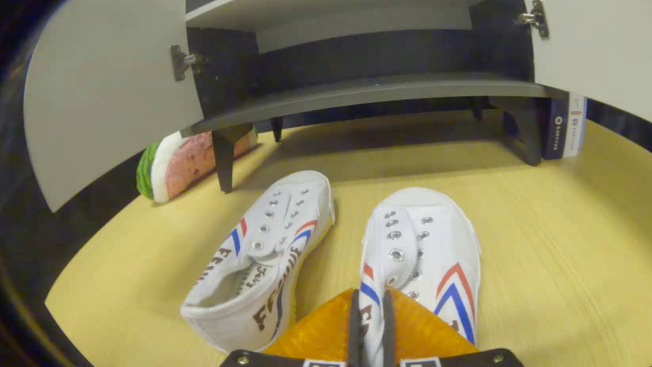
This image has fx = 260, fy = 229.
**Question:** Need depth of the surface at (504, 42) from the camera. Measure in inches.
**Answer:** About 10.7 in

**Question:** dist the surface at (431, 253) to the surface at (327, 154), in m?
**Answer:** About 0.305 m

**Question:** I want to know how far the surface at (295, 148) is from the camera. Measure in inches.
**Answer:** About 19.3 in

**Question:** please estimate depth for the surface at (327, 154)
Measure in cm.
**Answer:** About 43.0 cm

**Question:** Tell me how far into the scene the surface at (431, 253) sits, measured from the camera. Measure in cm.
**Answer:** About 15.4 cm

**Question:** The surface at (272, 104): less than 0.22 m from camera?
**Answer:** No

